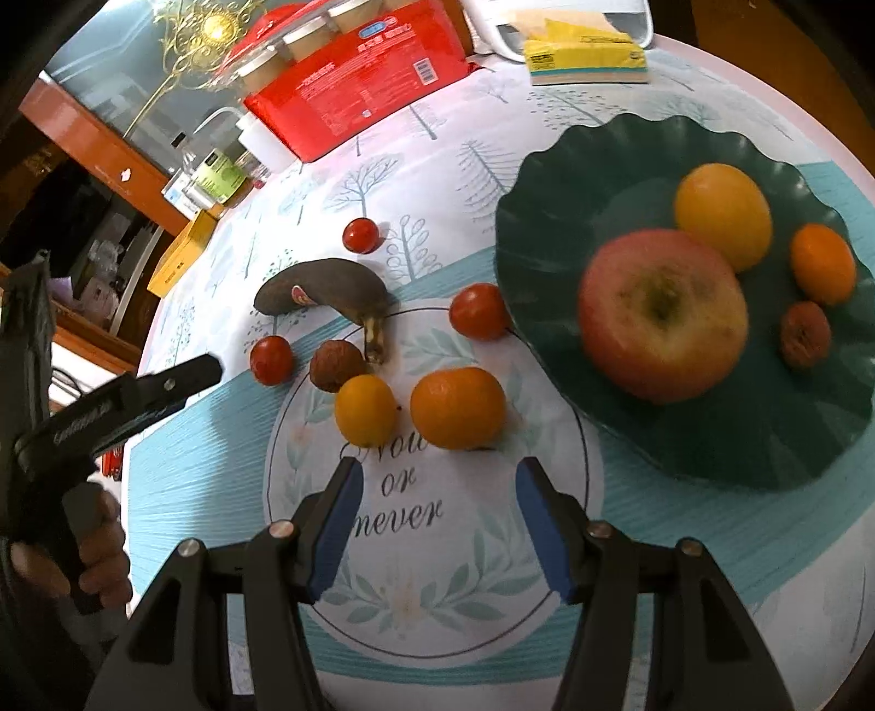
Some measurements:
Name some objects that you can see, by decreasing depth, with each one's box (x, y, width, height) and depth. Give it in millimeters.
1. yellow box: [147, 210, 70, 88]; 443 mm
2. red cherry tomato: [342, 217, 38, 37]; 222 mm
3. red cherry tomato: [250, 335, 44, 51]; 204 mm
4. dark brown banana: [254, 258, 138, 106]; 192 mm
5. brown lychee: [310, 340, 57, 53]; 176 mm
6. yellow orange fruit: [334, 374, 64, 74]; 154 mm
7. red cherry tomato: [449, 283, 62, 58]; 153 mm
8. yellow orange fruit: [410, 367, 96, 83]; 126 mm
9. red apple: [578, 229, 170, 175]; 84 mm

